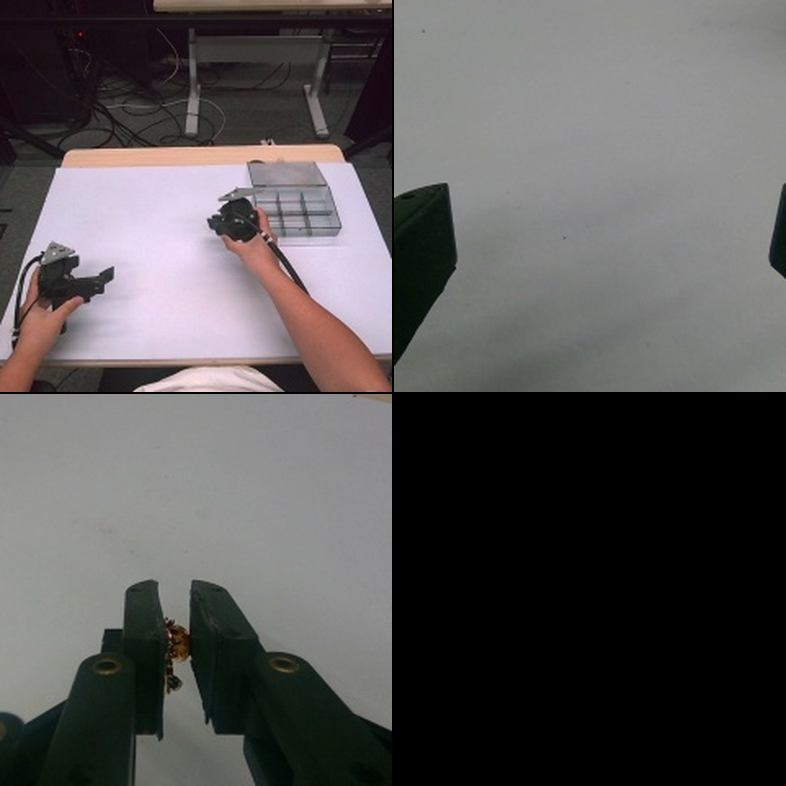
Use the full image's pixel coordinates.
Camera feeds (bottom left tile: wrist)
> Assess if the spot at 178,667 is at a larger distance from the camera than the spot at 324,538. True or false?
false
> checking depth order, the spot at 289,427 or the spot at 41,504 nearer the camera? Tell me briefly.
the spot at 41,504
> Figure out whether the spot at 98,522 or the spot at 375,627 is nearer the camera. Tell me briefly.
Should be the spot at 375,627.
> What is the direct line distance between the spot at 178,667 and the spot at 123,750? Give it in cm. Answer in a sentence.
That's roughly 8.2 centimeters.
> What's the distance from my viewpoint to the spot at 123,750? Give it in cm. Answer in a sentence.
I'd say 4.9 centimeters.
